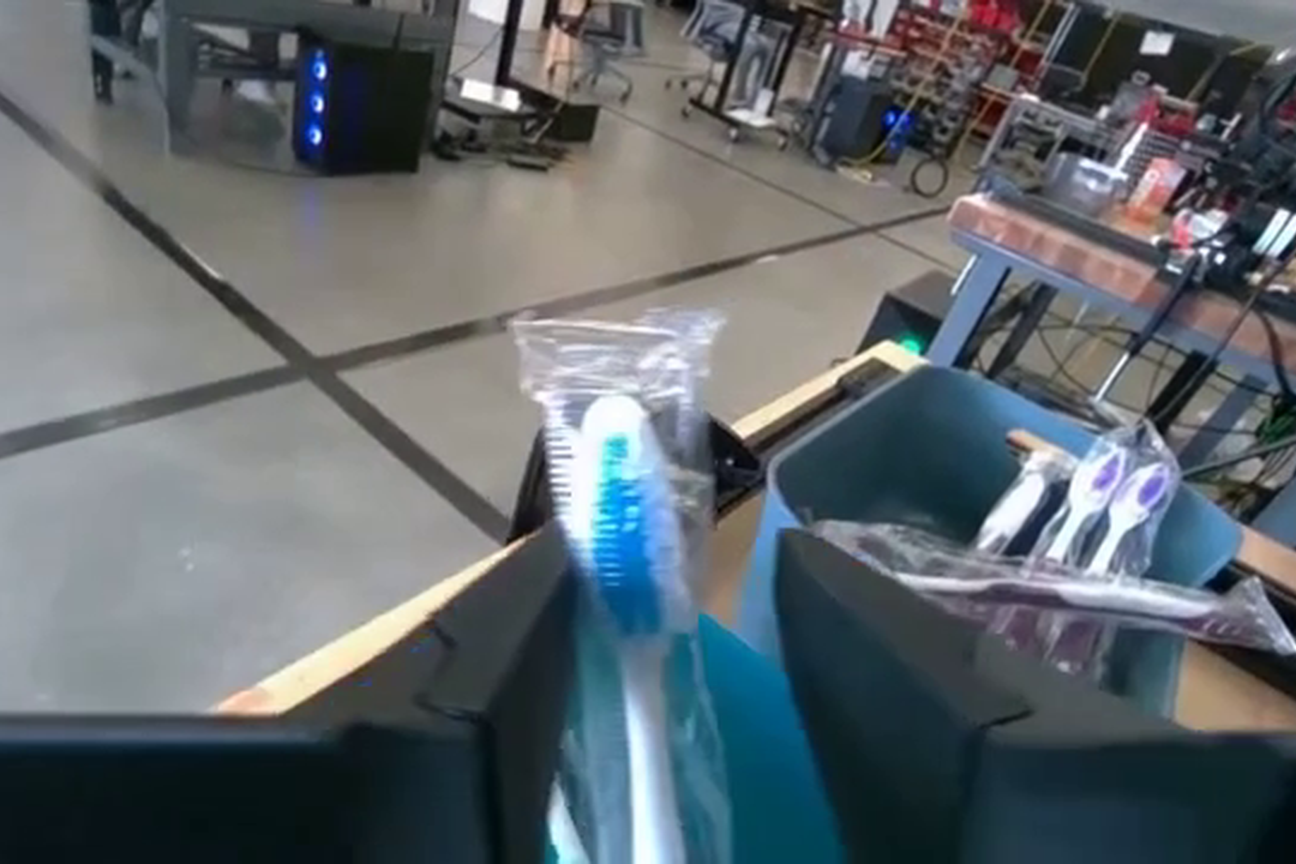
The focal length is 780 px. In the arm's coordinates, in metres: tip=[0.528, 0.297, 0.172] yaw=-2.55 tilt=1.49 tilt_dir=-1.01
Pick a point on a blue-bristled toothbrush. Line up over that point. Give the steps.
Blue-bristled toothbrush: at (615, 541)
Spot straight below the gripper: (679, 576)
Gap right in the image ≈ -0.011 m
Gap up in the image ≈ -0.008 m, ignoring height (the point only appears above the landing spot because of the viewpoint)
Image right, in the arm's axes = (cos(yaw), sin(yaw)) = (cos(-2.55), sin(-2.55)) = (-0.830, -0.558)
Image up, in the arm's axes = (-sin(yaw), cos(yaw)) = (0.558, -0.830)
Move = gap right × image right + gap up × image up = -0.011 × (-0.830, -0.558) + (-0.008) × (0.558, -0.830) = (0.005, 0.013) m
Target = tip + move = (0.528, 0.297) + (0.005, 0.013) = (0.533, 0.310) m
Distance to move = √(0.005² + 0.013²) = 0.014 m
Lined up before the move (within 0.02 m)? 0.014 < 0.02, so yes
